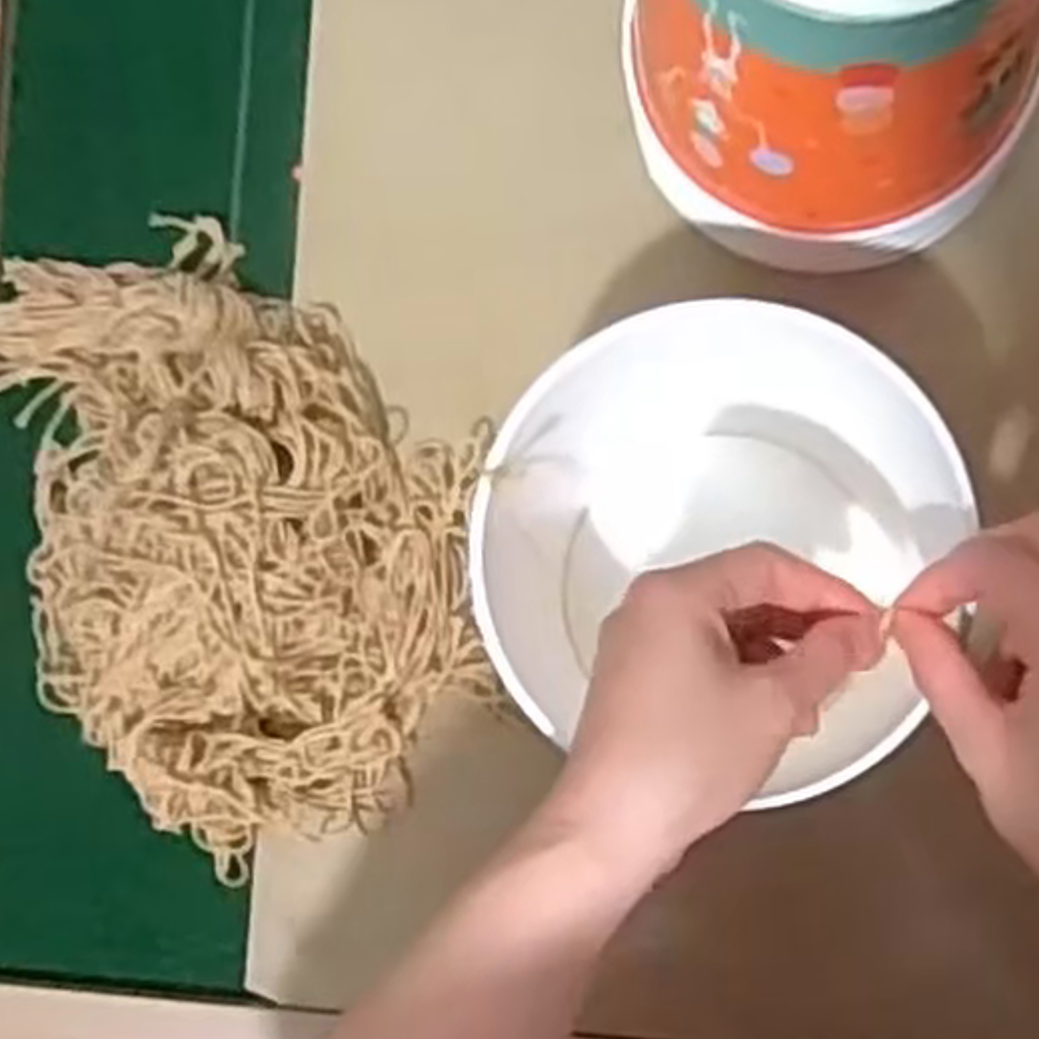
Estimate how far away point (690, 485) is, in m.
0.460
